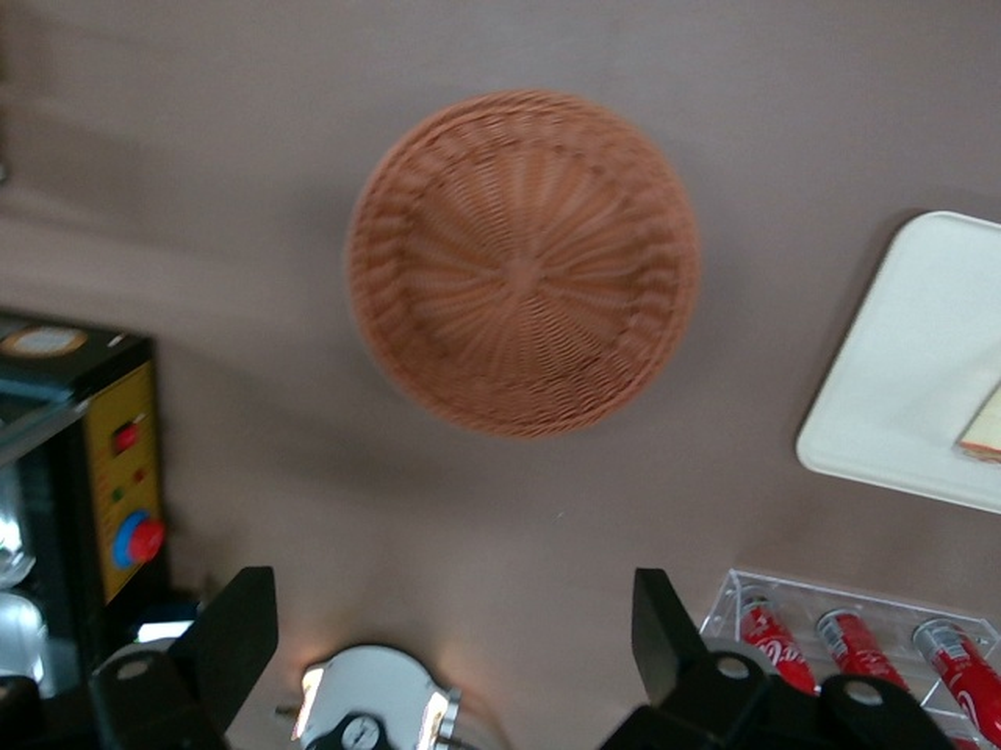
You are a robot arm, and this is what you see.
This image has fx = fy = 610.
> In the real world, how wide is the basket in centimetres?
29.0 centimeters.
> Could you estimate how far the basket is from the camera in centimetres?
55.3 centimeters.
> Judging from the image, how far is the basket at (523,283) from the tray at (907,377) in centimetres?
37.9 centimeters.
> Quick one: depth of the tray in centimetres?
57.6 centimeters.
